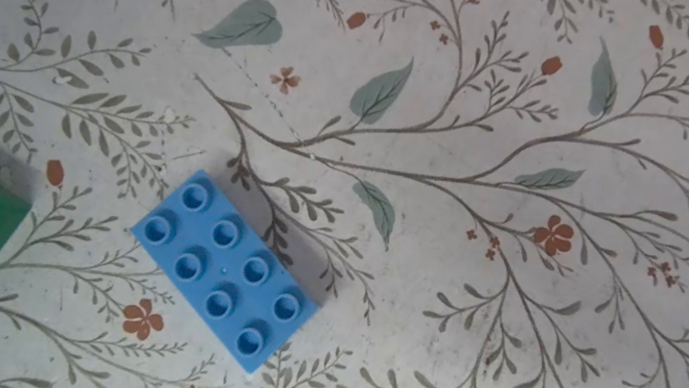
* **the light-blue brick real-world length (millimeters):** 63
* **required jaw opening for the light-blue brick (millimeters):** 32
